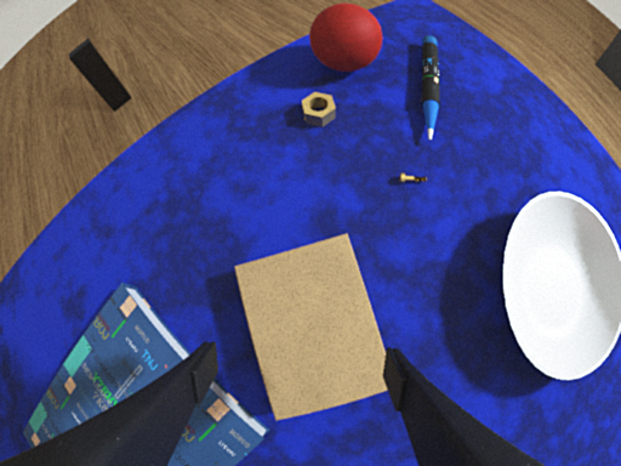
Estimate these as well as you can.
Operator: what is distance of the box at pixel (x=312, y=328) to the camera
Answer in centimetres.
Robot: 17.5 centimeters
Operator: Where along the depth axis is the bolt at pixel (x=410, y=178), counting from the camera in centimetres?
Robot: 22.0 centimeters
Operator: How far is the marker at pixel (x=429, y=81) from me, looking through this camera in centimetres?
Robot: 23.6 centimeters
Operator: please estimate depth for the nut at pixel (x=317, y=103)
Answer in centimetres.
Robot: 24.7 centimeters
